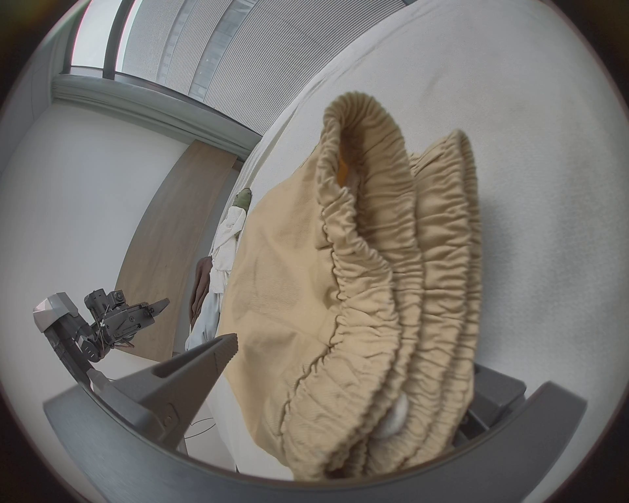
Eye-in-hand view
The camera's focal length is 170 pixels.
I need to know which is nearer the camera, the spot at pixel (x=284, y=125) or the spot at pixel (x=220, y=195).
The spot at pixel (x=284, y=125)
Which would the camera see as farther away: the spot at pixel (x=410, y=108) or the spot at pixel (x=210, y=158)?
The spot at pixel (x=210, y=158)
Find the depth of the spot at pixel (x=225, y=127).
958 mm
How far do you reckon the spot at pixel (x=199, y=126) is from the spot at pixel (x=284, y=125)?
949 mm
